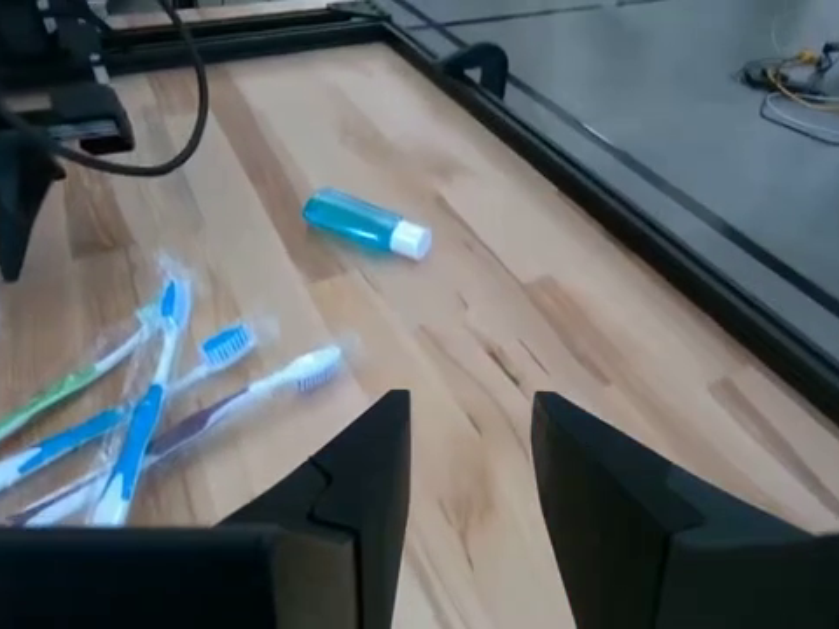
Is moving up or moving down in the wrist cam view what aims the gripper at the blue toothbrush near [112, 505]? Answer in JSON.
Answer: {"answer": "down"}
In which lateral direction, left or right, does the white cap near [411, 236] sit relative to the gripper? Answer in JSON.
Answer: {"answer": "left"}
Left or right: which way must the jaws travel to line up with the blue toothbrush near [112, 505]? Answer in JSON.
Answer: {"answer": "left"}
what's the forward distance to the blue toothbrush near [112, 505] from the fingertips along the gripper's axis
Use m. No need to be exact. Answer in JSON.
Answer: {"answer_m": 0.10}
